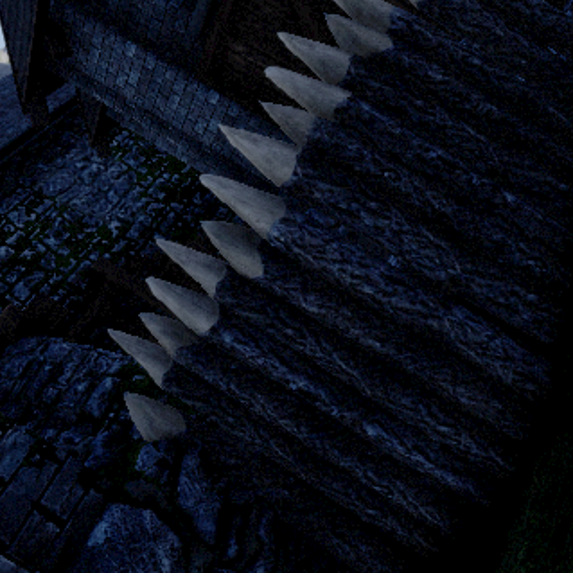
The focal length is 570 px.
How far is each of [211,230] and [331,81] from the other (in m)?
1.11

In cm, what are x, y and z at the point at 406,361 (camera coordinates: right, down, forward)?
(63, 37, 322)

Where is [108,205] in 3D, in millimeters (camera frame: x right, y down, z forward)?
(-6442, -2972, 20290)

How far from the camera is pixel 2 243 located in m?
17.8

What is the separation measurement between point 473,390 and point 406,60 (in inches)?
73.1

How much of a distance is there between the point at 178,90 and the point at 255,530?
667 centimetres

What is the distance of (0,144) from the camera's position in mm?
19108

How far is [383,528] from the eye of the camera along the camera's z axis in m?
3.77

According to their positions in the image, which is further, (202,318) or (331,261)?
(202,318)

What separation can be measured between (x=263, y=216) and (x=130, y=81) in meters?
6.71

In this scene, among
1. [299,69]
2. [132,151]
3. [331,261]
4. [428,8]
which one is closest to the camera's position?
[331,261]

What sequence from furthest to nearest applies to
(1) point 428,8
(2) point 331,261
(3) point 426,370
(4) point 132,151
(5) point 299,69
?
(4) point 132,151 > (5) point 299,69 > (1) point 428,8 > (3) point 426,370 > (2) point 331,261

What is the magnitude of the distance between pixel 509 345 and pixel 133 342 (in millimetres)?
2134

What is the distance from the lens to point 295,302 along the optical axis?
318 cm

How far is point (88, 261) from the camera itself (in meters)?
18.8

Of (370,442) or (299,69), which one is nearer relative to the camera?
(370,442)

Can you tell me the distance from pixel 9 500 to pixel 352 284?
2.13 meters

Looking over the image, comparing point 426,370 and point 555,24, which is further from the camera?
point 555,24

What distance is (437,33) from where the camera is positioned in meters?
3.32

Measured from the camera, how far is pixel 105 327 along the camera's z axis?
17662 mm

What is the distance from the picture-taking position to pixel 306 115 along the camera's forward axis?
2.97 metres

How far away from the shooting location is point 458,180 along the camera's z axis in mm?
3196

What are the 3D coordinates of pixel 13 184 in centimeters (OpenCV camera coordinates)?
(-935, -352, 1886)
